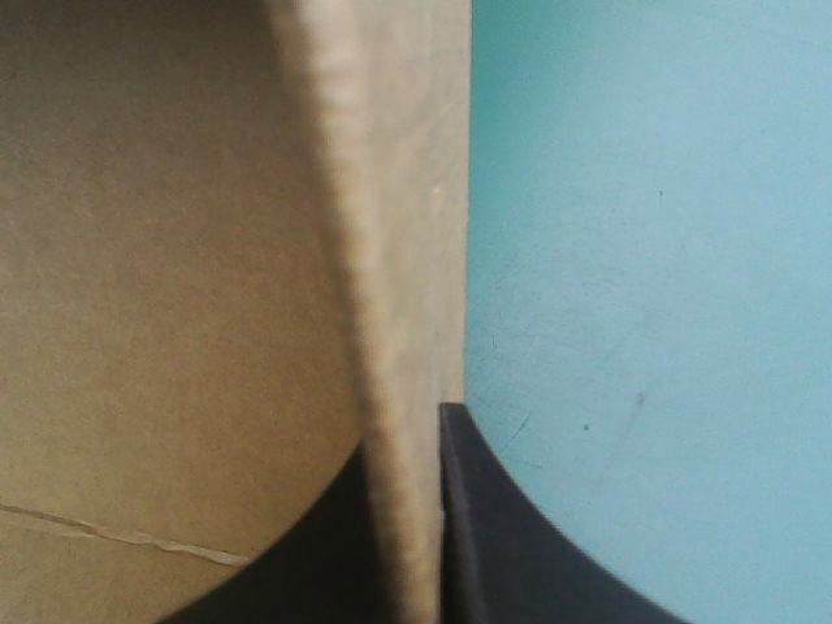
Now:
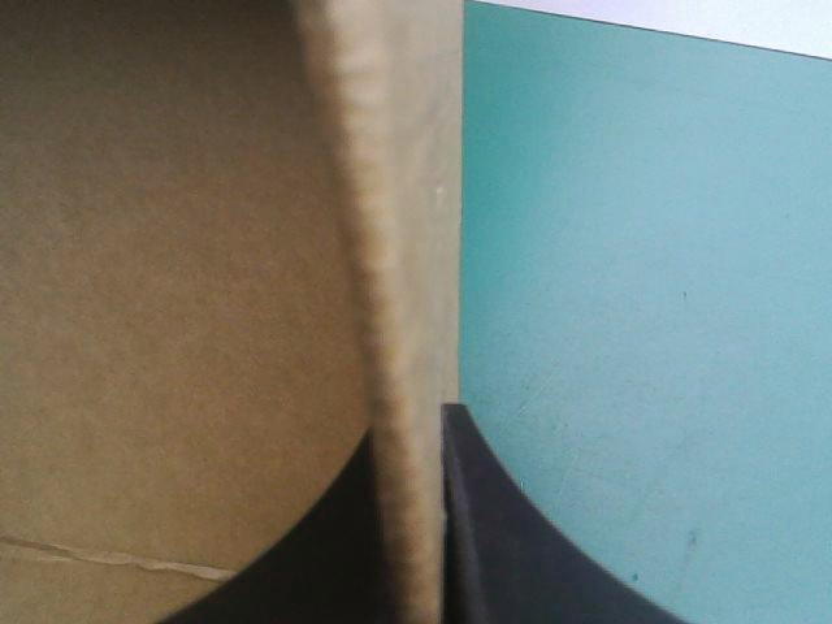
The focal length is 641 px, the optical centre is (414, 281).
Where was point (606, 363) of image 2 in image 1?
[581, 247]
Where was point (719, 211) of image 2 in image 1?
[702, 119]
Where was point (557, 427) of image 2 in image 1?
[530, 299]
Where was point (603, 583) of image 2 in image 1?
on the gripper
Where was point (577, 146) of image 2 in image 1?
[577, 48]
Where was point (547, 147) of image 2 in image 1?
[548, 47]
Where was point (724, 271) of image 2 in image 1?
[700, 173]
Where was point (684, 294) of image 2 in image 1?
[660, 191]
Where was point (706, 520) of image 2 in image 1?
[655, 385]
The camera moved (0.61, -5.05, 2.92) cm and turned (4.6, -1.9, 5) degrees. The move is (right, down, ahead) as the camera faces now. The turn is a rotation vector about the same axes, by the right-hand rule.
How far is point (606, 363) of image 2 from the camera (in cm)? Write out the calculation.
Match in image 1: (581, 247)
Lens distortion: small
Corrected for the turn = (581, 247) rotated by (-4.6, 1.9, -5) degrees = (602, 283)
Parallax in y = 283 - 363 = -80 px
Pixels from centre = 283 - 281 = 2 px
Depth = (focal length * move down - pixels from centre * move ahead) / parallax = (641 * (-5.05) - 2 * 2.92) / (-80) = (-3237.05 - 5.84) / (-80) = -3242.89 / (-80) = 40.5 cm
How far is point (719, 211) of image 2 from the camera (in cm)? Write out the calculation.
Match in image 1: (702, 119)
Lens distortion: small
Corrected for the turn = (702, 119) rotated by (-4.6, 1.9, -5) degrees = (709, 146)
Parallax in y = 146 - 211 = -65 px
Pixels from centre = 146 - 281 = -135 px
Depth = (focal length * move down - pixels from centre * move ahead) / parallax = (641 * (-5.05) - (-135) * 2.92) / (-65) = (-3237.05 - (-394.2)) / (-65) = -2842.85 / (-65) = 43.7 cm
